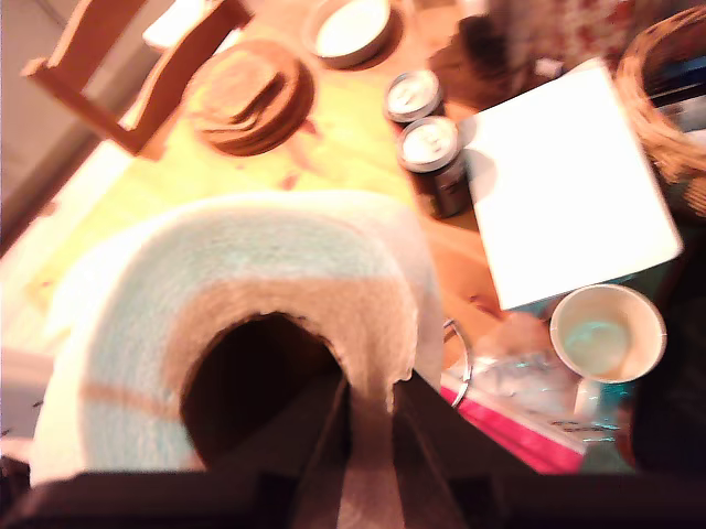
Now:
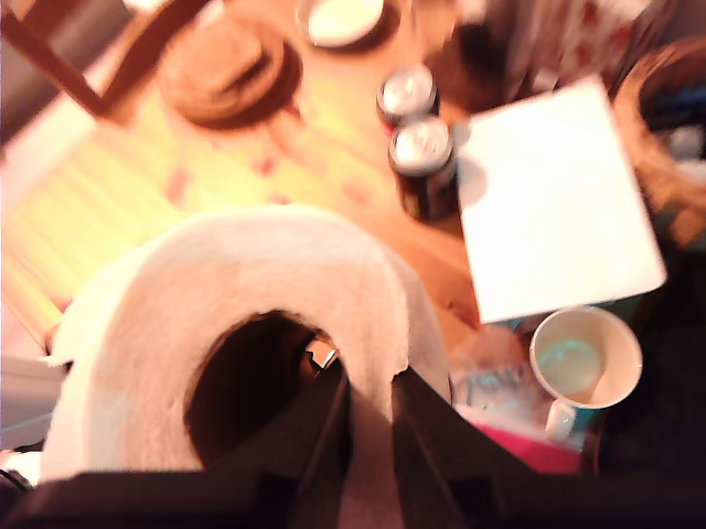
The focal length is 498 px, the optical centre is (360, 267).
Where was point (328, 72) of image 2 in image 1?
[341, 86]
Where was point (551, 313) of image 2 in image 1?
[568, 293]
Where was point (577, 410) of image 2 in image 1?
[604, 386]
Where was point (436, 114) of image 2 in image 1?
[443, 112]
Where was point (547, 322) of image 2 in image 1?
[565, 302]
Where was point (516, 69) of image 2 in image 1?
[519, 60]
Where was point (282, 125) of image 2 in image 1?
[301, 141]
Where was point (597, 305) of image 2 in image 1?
[614, 281]
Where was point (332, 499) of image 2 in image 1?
on the gripper
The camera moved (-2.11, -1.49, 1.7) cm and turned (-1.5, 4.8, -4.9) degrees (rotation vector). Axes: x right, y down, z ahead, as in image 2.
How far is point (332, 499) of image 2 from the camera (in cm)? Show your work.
In image 1: it moves with the camera, so can't triangulate
Depth ≈ 10.5 cm
